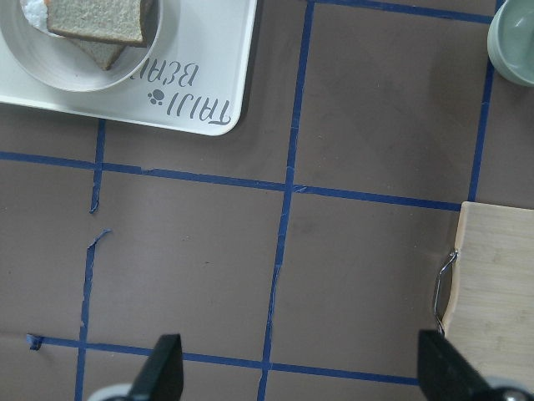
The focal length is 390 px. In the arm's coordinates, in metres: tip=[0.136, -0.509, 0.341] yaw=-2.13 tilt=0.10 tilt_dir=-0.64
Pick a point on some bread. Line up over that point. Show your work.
Bread: pixel (101, 18)
Going straight down, the gripper lands at: (277, 241)
Gap right in the picture: about -0.195 m
Gap up in the picture: about 0.266 m
Picture right, in the arm's axes = (cos(yaw), sin(yaw)) = (cos(-2.13), sin(-2.13)) = (-0.531, -0.848)
Picture up, in the arm's axes = (-sin(yaw), cos(yaw)) = (0.848, -0.531)
Move = gap right * picture right + gap up * picture up = -0.195 * (-0.531, -0.848) + 0.266 * (0.848, -0.531) = (0.329, 0.024) m
Target = tip + move = (0.136, -0.509) + (0.329, 0.024) = (0.465, -0.485) m
Length of the move = sqrt(0.329^2 + 0.024^2) = 0.330 m
Lined up to begin with (within 0.02 m)? 0.330 >= 0.02, so no
